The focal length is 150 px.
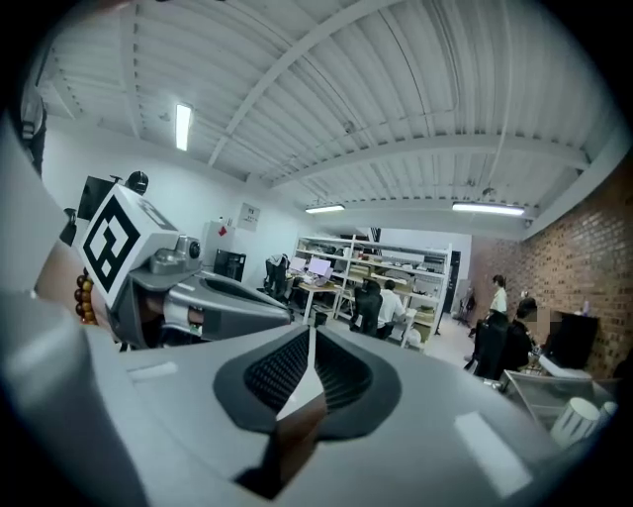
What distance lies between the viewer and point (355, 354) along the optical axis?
0.224ft

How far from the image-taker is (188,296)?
0.107m

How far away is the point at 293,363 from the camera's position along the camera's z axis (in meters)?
0.081

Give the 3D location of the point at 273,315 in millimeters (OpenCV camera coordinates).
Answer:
(-40, 71, 137)

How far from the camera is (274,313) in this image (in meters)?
0.140

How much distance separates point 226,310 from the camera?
0.117 meters

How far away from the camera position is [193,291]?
11.9 cm

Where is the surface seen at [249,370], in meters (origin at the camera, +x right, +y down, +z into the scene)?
(-0.030, 0.058, 0.053)

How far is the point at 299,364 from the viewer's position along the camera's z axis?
0.286 ft

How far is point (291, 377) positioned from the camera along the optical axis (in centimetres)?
7.8

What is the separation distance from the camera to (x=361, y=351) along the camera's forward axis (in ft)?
0.236
